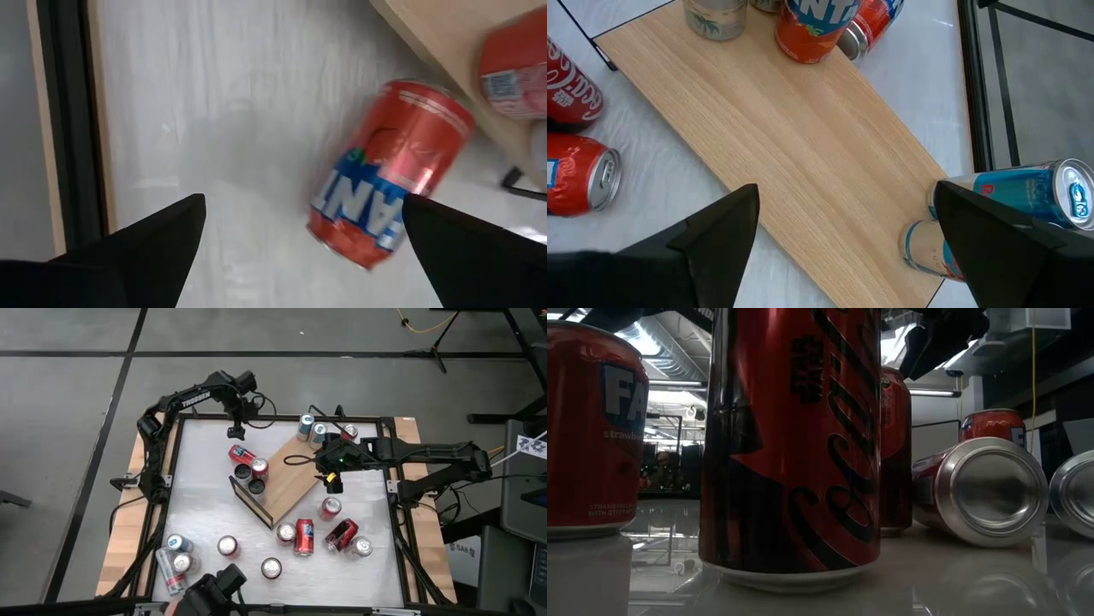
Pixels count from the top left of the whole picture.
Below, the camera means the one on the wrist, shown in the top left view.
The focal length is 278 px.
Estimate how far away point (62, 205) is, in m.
0.189
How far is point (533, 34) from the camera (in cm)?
15.1
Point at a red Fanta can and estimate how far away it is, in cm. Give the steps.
Position in the image: (389, 175)
Edges: (335, 251), (439, 91)
Size in pixels = √((439 − 335)² + (251 − 91)²) = 191 px
Physical size ≈ 11.5 cm
Depth = focal length × physical size ÷ size in pixels = 278 × 11.5 ÷ 191 = 16.7 cm
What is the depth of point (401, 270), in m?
0.244
